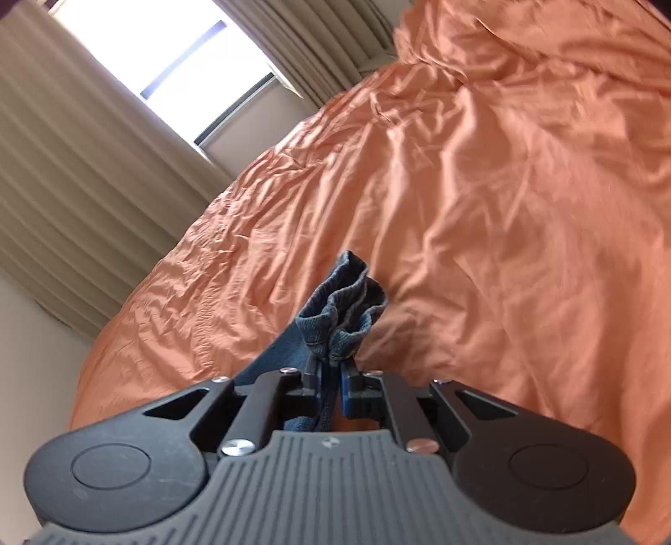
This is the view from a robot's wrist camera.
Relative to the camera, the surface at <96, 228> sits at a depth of 121 centimetres.
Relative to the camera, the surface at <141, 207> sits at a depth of 124 centimetres.
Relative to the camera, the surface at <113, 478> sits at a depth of 4 centimetres.
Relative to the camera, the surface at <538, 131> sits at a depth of 28 centimetres.
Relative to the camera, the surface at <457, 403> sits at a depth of 7 centimetres.
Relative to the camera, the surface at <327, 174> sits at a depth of 53 centimetres.
